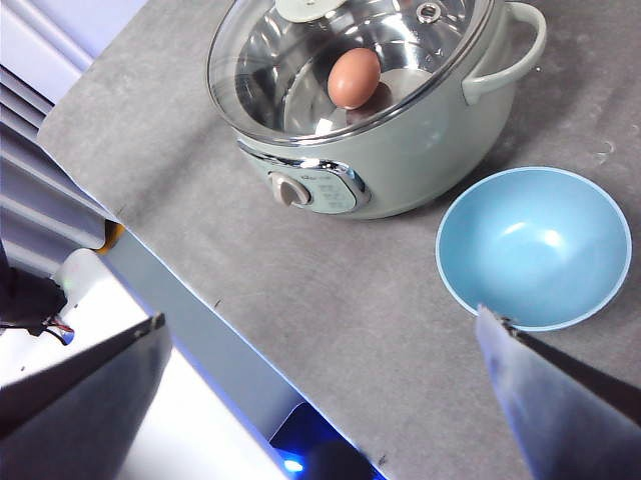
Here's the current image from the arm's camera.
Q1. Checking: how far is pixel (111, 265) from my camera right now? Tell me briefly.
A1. Somewhere near 0.56 meters.

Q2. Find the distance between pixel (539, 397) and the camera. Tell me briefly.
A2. Somewhere near 0.10 meters.

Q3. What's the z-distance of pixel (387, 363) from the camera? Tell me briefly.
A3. 0.36 meters, roughly.

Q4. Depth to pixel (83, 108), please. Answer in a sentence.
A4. Pixel (83, 108) sits about 0.71 meters away.

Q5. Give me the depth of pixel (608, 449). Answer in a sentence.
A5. The camera is 0.08 meters from pixel (608, 449).

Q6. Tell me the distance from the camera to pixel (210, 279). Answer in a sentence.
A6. It's roughly 0.47 meters from the lens.

